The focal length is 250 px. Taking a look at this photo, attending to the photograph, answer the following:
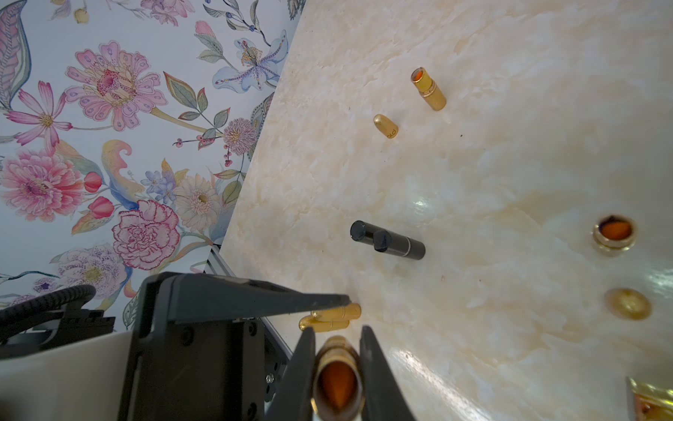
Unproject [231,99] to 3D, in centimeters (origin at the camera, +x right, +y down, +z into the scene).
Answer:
(-26.5, -26.1, 62.2)

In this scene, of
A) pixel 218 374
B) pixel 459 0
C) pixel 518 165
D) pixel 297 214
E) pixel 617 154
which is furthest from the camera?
pixel 297 214

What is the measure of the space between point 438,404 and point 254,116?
67.0 cm

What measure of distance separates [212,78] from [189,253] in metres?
0.41

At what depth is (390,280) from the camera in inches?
11.81

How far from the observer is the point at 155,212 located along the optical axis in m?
0.58

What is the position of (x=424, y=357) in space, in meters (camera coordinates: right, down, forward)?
(0.088, 0.136, 0.256)

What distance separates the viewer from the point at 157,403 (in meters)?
0.10

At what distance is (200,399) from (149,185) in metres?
0.59

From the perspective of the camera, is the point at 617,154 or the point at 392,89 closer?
the point at 617,154

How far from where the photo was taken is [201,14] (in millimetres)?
537

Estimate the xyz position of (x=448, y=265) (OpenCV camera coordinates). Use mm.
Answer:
(114, 52, 259)

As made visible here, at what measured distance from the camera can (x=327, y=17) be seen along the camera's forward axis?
1.744ft

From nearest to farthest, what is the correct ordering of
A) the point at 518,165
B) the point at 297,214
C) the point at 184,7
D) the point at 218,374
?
the point at 218,374
the point at 518,165
the point at 297,214
the point at 184,7

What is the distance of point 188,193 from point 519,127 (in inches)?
26.07

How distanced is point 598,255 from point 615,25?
18.2 centimetres

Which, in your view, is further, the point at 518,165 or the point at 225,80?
the point at 225,80

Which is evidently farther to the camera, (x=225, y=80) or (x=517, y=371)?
(x=225, y=80)

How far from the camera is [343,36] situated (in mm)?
475

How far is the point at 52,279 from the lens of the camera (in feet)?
1.66

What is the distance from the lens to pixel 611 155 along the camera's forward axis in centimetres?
19.3

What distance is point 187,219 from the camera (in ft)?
2.08

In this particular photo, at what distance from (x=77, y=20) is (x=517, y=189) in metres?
0.71
